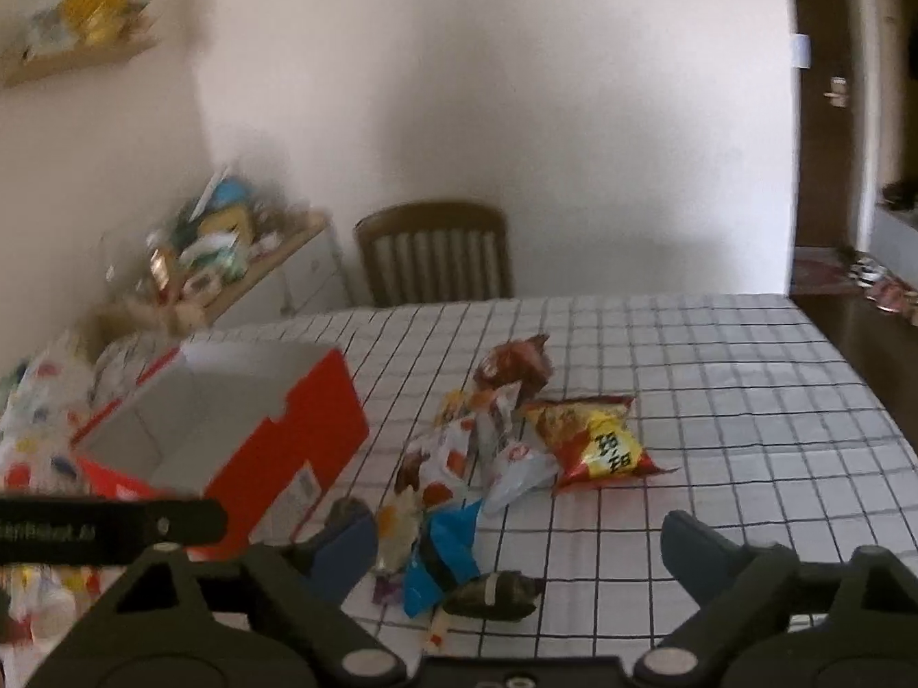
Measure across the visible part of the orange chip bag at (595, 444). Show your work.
Real size ~ 6.6 cm
Edges: (588, 398), (601, 479)
Size in the image = sqrt((601 - 588)**2 + (479 - 398)**2) = 82 px
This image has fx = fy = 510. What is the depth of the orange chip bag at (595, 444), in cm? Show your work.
Depth = focal length * real size / size in the image = 510 * 6.6 / 82 = 41.0 cm
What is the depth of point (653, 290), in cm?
134.3
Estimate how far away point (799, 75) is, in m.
2.143
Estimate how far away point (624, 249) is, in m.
1.283
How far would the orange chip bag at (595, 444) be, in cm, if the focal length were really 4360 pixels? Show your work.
Depth = focal length * real size / size in the image = 4360 * 6.6 / 82 = 350.9 cm
